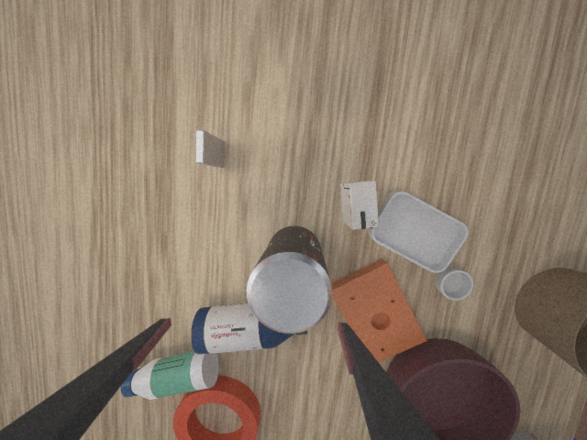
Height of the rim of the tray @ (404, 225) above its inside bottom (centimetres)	1.3
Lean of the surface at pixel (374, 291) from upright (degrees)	90
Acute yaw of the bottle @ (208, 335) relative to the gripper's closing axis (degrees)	8
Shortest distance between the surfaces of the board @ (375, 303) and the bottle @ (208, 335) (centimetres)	3.5
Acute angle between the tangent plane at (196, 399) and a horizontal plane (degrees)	1
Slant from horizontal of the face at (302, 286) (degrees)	0
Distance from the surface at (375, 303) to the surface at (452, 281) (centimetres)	10.1
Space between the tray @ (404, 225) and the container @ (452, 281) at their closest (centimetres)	0.6
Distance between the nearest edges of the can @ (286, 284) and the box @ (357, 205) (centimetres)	3.8
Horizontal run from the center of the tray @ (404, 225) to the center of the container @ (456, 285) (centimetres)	7.9
